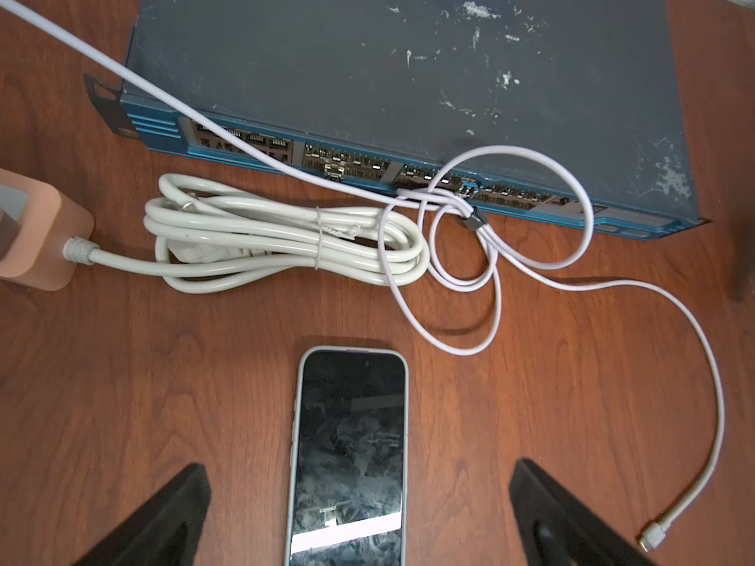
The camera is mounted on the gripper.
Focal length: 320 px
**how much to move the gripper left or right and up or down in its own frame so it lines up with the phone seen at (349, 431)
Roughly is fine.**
Move the gripper 1 cm left and 8 cm down.

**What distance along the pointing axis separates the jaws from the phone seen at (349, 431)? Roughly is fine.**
Still 8 cm.

